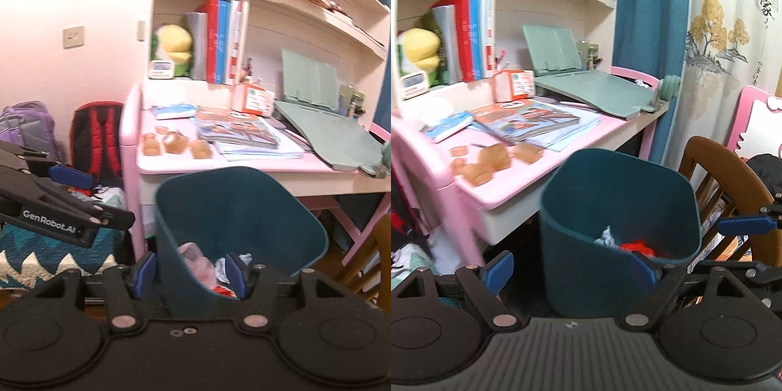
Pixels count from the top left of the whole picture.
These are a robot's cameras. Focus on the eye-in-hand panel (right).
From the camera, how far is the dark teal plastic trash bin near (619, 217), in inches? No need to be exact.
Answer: Approximately 19 in.
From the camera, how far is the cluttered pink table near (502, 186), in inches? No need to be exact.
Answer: Approximately 12 in.
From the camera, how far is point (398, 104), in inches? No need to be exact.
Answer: Approximately 14 in.
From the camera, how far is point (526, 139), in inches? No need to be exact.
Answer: Approximately 16 in.
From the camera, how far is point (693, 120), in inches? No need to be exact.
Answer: Approximately 41 in.
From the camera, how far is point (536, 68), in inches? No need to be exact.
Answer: Approximately 29 in.
